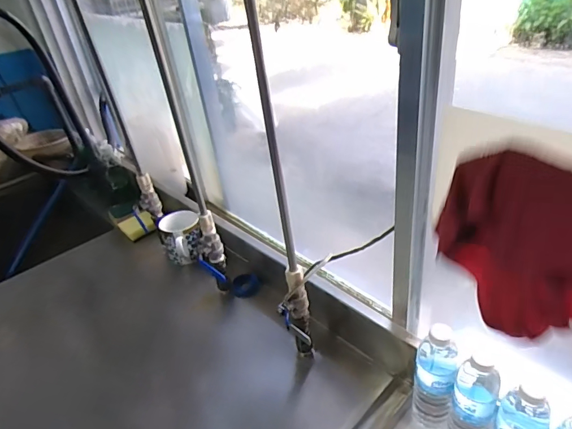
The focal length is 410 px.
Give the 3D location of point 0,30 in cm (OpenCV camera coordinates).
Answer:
(-88.9, -57.8, 140.6)

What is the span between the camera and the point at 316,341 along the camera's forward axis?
773 mm

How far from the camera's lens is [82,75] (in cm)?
152.5

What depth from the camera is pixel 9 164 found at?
1.379 meters

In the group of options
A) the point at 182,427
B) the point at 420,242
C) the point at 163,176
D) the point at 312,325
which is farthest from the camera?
the point at 163,176

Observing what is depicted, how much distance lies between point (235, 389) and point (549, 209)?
601 mm

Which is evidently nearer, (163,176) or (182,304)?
(182,304)

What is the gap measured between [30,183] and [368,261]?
3.580ft

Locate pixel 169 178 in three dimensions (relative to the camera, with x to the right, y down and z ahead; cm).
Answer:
(-31.5, -9.8, 117.8)

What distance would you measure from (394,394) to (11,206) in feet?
4.241

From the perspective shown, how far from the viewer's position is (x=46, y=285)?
1022mm

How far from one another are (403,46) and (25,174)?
4.284 feet

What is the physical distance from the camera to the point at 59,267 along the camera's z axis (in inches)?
41.95

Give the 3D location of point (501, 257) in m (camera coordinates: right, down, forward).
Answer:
(0.242, 0.048, 0.434)

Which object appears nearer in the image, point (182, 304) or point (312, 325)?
point (312, 325)

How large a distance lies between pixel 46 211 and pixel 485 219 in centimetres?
138.8

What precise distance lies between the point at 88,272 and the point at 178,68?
53.7 cm

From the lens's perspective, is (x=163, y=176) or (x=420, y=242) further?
(x=163, y=176)

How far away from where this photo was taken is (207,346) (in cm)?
81.9

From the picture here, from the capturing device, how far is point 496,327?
46.9 centimetres

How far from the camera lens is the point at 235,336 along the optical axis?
0.839m

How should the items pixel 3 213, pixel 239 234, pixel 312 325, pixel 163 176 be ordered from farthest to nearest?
pixel 3 213, pixel 163 176, pixel 239 234, pixel 312 325

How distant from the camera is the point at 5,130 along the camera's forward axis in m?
1.390
